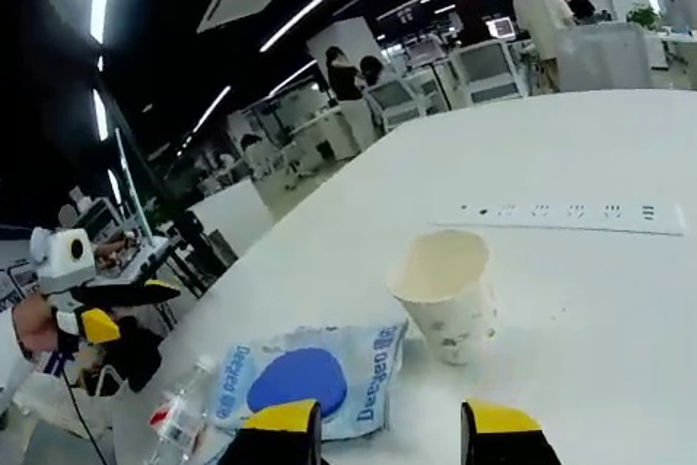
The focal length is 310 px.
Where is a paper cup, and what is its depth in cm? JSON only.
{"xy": [444, 301], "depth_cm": 16.4}
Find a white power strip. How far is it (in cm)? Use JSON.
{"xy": [608, 220], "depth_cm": 24.9}
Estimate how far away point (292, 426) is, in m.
0.083
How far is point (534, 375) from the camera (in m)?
0.182
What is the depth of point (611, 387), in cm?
14.5
